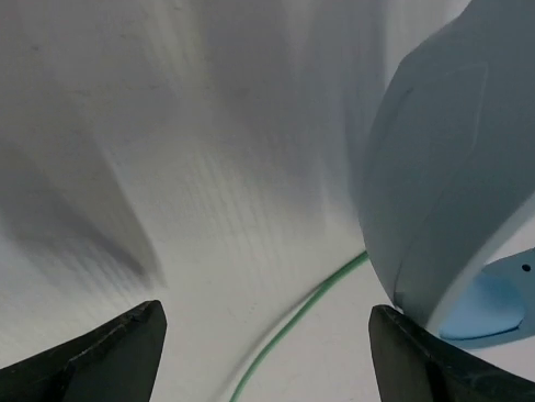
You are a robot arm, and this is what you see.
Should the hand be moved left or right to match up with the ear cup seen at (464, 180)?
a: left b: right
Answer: b: right
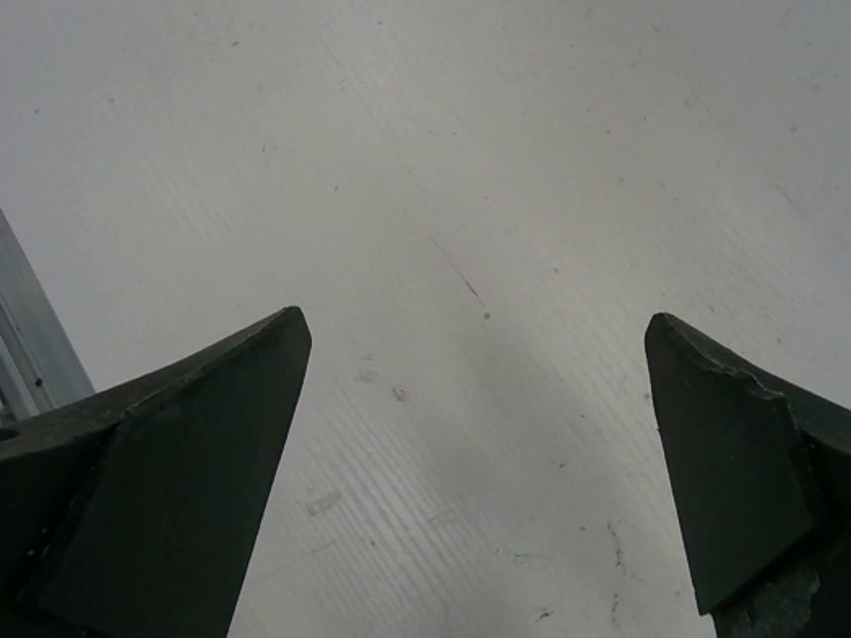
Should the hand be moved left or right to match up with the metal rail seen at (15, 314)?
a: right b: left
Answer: b: left
